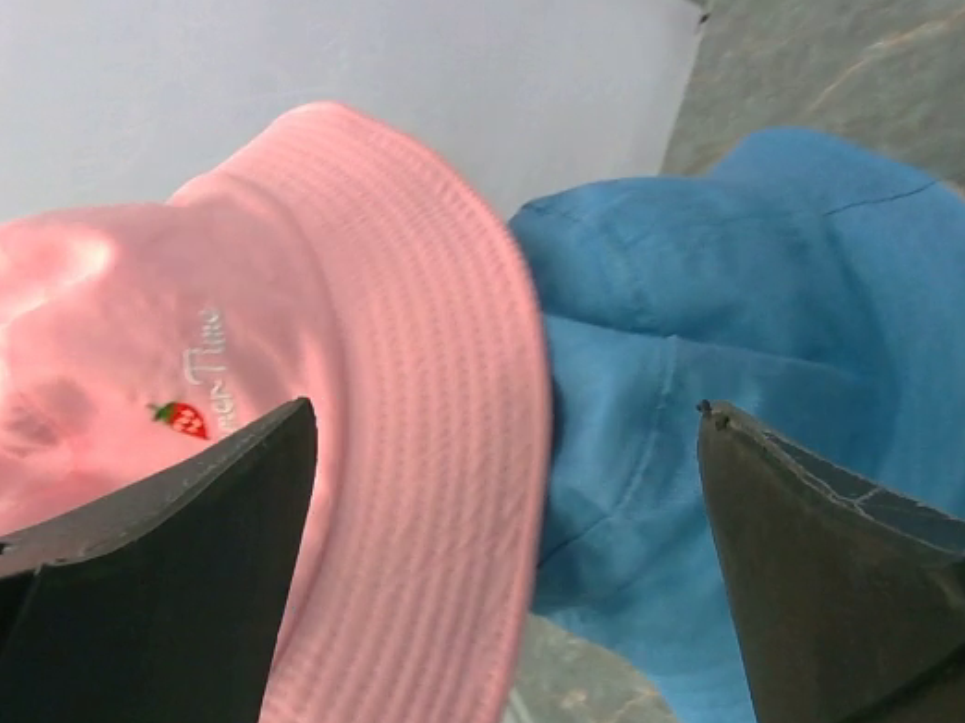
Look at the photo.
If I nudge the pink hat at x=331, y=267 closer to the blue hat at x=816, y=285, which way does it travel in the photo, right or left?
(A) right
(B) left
(A) right

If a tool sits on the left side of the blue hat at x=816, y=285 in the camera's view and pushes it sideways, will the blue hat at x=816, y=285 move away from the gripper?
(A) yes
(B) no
(A) yes

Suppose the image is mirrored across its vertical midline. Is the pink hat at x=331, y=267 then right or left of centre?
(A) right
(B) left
(A) right

